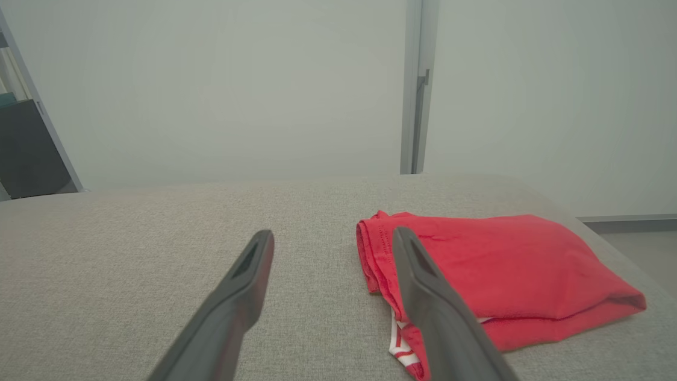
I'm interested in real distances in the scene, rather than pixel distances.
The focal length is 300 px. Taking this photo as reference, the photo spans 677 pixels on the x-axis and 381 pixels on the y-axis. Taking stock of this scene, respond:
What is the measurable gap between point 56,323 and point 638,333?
19.34 inches

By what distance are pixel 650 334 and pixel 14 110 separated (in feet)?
7.203

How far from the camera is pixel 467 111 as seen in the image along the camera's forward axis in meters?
0.776

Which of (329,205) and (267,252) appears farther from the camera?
(329,205)

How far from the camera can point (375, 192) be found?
0.453m

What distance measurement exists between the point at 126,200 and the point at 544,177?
0.999 metres

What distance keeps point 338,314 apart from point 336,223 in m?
0.135

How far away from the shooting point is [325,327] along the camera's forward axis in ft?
0.761

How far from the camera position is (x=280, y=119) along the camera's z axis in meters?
0.786

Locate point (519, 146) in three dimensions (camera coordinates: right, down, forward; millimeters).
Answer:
(480, -115, 813)

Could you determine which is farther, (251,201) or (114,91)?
(114,91)

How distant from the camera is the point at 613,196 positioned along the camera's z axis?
87.5cm

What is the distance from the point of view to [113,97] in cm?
76.7

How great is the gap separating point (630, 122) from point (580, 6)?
13.18 inches

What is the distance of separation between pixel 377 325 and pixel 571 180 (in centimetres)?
89.2

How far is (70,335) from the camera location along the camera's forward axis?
0.230m

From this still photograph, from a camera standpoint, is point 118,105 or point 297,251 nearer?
point 297,251

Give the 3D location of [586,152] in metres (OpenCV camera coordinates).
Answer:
(0.669, -0.101, 0.818)

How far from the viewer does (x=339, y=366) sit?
207 mm

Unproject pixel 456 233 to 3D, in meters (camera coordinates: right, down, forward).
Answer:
(0.114, 0.042, 0.292)

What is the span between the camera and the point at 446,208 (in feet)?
1.306

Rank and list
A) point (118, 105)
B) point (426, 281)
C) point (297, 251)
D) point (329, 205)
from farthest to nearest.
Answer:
1. point (118, 105)
2. point (329, 205)
3. point (297, 251)
4. point (426, 281)

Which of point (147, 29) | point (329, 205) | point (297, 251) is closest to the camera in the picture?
point (297, 251)
